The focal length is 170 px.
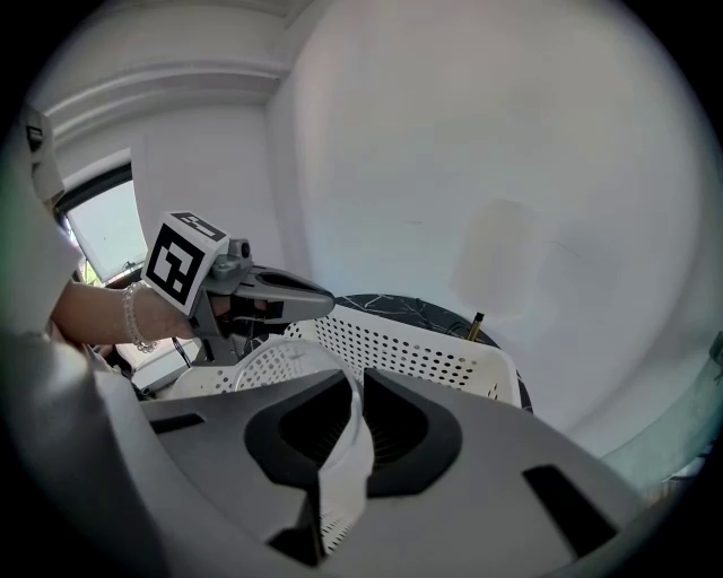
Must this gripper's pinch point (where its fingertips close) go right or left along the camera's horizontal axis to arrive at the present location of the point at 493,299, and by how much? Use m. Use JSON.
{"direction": "right", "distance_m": 0.214}

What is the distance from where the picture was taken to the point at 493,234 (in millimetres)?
213

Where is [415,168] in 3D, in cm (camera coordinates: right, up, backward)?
(17.5, 38.8, -48.1)

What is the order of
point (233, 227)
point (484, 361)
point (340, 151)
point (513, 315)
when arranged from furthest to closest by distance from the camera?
point (233, 227) > point (340, 151) > point (513, 315) > point (484, 361)

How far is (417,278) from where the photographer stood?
25.02 inches

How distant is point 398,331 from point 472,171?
19.02 inches

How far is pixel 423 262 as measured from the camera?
1.951 ft

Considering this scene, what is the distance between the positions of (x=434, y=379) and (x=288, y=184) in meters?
1.376

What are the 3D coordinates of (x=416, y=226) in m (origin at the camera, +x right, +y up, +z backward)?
(0.190, 0.212, -0.562)

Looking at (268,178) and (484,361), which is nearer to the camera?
(484,361)

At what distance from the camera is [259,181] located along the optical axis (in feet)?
4.051

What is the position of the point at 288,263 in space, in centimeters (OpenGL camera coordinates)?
(-70.3, 22.4, -155.7)

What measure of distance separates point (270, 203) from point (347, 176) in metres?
1.061

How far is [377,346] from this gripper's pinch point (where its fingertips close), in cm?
16.9

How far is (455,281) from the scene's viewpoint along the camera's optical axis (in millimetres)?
305

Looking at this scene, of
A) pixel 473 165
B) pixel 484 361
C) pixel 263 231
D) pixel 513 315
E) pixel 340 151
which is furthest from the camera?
pixel 263 231

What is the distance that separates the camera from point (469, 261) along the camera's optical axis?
0.876 ft

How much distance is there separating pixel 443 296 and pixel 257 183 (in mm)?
1677

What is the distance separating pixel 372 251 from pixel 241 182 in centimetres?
135.7

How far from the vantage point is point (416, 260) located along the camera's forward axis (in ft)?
2.005

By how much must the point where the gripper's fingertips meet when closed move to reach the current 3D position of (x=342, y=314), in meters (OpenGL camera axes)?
(-0.024, 0.007, -0.173)

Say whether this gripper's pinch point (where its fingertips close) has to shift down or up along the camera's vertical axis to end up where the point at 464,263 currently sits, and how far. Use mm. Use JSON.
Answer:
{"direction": "up", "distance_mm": 95}

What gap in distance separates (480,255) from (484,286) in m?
0.049

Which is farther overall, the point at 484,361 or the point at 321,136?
the point at 321,136

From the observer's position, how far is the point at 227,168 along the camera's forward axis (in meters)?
1.020

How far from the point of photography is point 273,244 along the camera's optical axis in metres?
1.494

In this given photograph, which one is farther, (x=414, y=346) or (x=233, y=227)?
(x=233, y=227)
